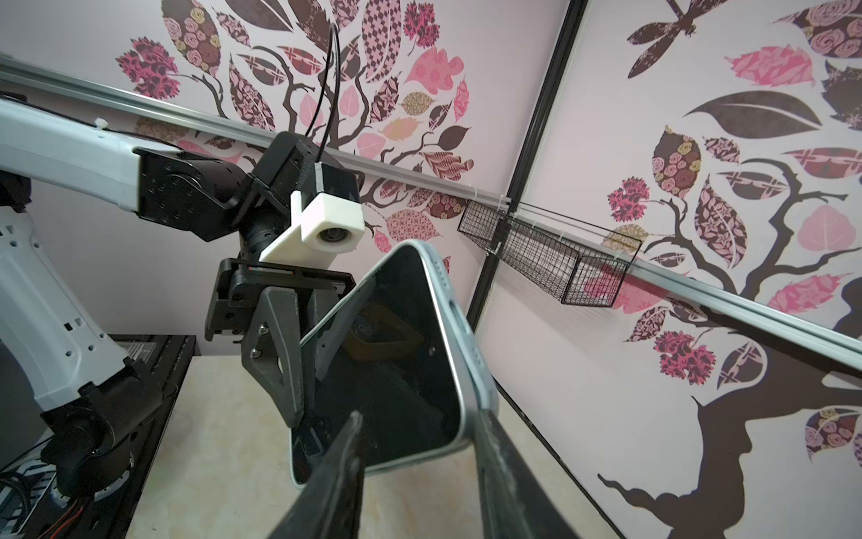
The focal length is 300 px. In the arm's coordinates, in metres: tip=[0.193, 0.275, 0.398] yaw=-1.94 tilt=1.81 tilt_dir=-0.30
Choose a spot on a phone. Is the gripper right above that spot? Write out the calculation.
Phone: at (390, 349)
Going straight down, the gripper lands at: (422, 431)
Offset right in the image ≈ -0.016 m
Offset up in the image ≈ 0.027 m
Image right, in the arm's axes = (cos(yaw), sin(yaw)) = (cos(-1.94), sin(-1.94)) = (-0.361, -0.933)
Image up, in the arm's axes = (-sin(yaw), cos(yaw)) = (0.933, -0.361)
Move = offset right × image right + offset up × image up = -0.016 × (-0.361, -0.933) + 0.027 × (0.933, -0.361) = (0.031, 0.005) m
Target = tip + move = (0.193, 0.275) + (0.031, 0.005) = (0.224, 0.280) m
Distance to move = √(0.031² + 0.005²) = 0.031 m
Lined up (within 0.02 m)? 0.031 ≥ 0.02, so no
